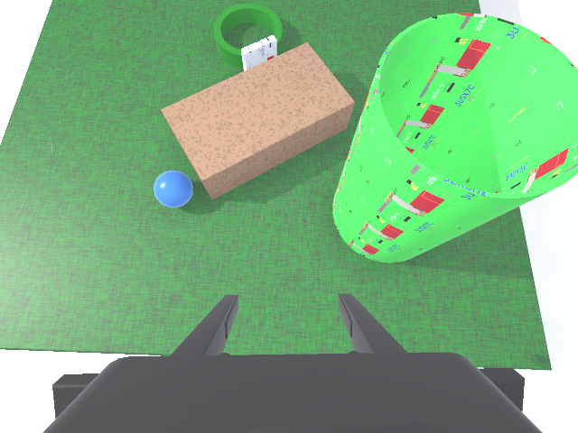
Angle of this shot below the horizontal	71 degrees
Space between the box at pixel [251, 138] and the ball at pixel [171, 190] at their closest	0.01 m
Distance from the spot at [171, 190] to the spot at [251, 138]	0.10 m
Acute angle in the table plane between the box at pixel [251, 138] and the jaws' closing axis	31 degrees
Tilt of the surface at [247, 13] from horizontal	90 degrees
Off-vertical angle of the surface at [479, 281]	90 degrees
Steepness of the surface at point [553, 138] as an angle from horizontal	89 degrees
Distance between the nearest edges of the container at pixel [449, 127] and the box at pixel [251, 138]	0.05 m
